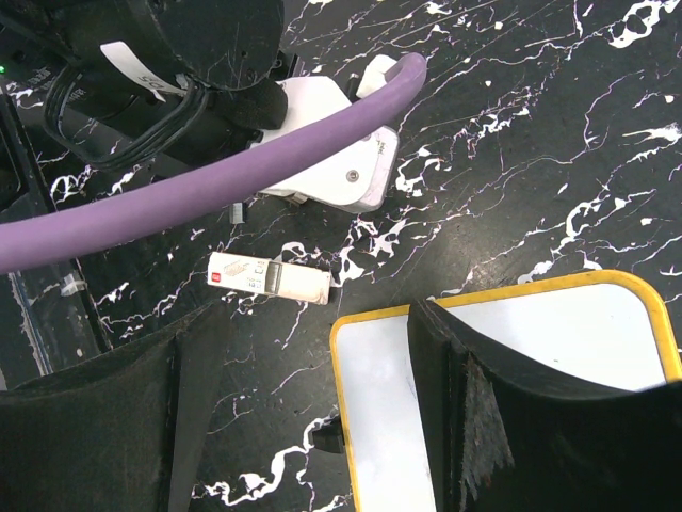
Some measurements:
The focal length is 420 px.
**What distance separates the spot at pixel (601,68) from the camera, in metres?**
It's roughly 0.312 metres from the lens.

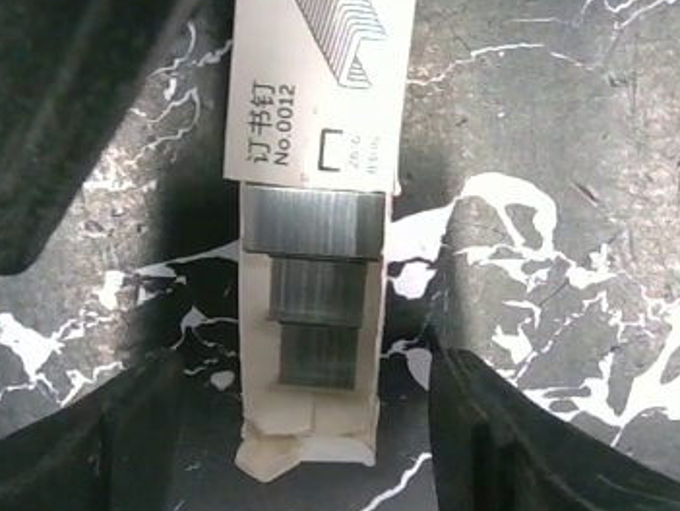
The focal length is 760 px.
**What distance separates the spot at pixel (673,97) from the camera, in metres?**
It's roughly 0.147 metres from the lens.

